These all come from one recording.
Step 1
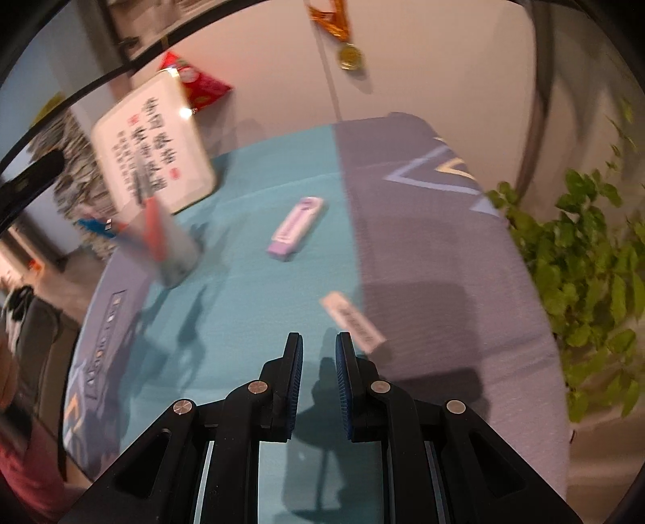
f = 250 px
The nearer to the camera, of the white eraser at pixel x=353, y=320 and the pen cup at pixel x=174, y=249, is the white eraser.
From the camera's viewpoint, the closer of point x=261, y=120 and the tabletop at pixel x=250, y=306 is the tabletop at pixel x=250, y=306.
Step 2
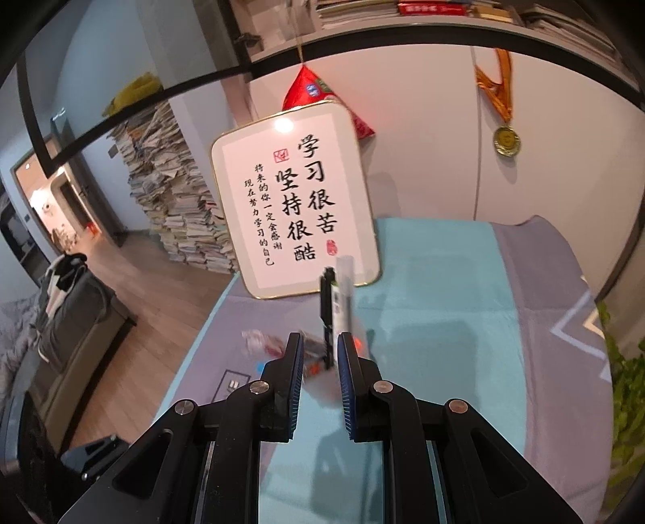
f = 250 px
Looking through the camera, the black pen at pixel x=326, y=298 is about nineteen centimetres away.
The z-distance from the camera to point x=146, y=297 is one hundred thirty-nine centimetres.
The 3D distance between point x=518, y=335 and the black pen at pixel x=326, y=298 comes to twenty-three centimetres.
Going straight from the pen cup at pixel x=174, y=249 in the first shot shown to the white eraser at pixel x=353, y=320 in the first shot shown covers nineteen centimetres.
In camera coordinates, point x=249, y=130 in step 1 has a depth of fifty-six centimetres.
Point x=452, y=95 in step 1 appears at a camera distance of forty-one centimetres.
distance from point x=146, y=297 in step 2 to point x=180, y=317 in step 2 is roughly fifty centimetres
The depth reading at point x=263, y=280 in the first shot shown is twenty-two centimetres.
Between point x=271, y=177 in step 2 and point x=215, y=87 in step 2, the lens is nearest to point x=271, y=177 in step 2.
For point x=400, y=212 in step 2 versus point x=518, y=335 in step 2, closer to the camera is point x=518, y=335 in step 2.
